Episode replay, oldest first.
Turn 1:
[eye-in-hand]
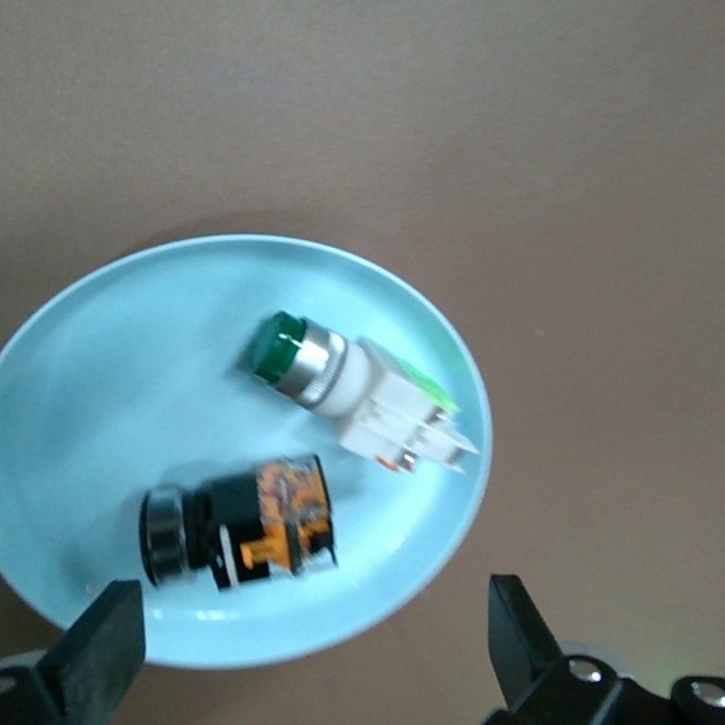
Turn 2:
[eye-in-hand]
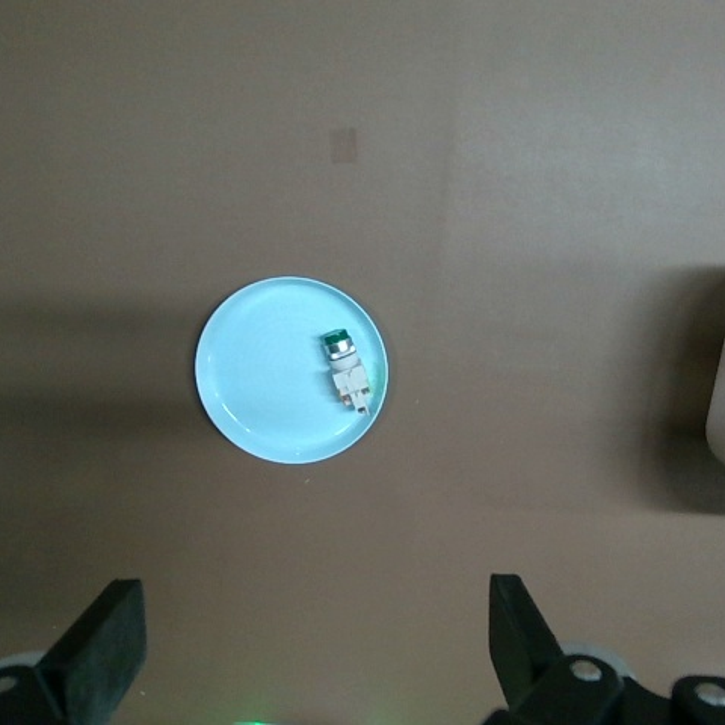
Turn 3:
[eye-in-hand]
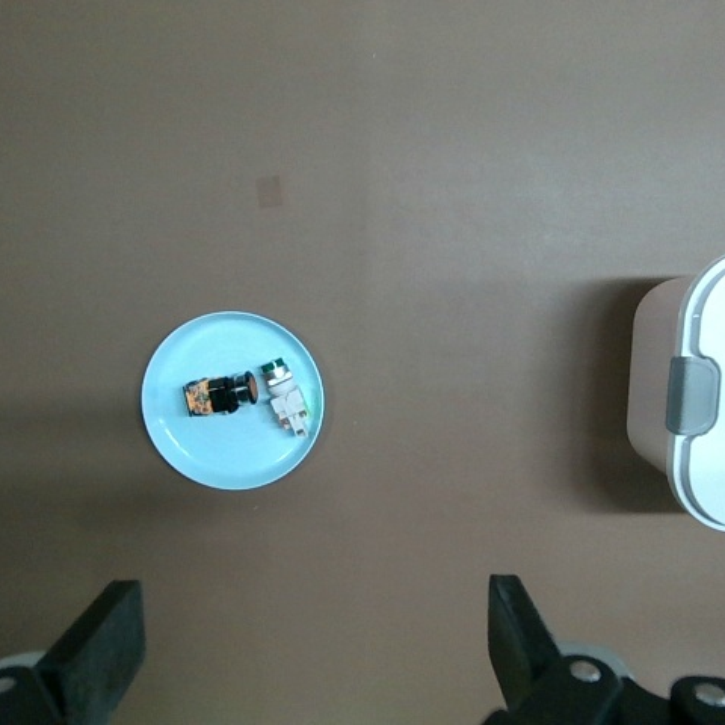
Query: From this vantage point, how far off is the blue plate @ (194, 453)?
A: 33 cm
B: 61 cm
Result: B
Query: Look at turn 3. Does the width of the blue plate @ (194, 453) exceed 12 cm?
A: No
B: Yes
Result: B
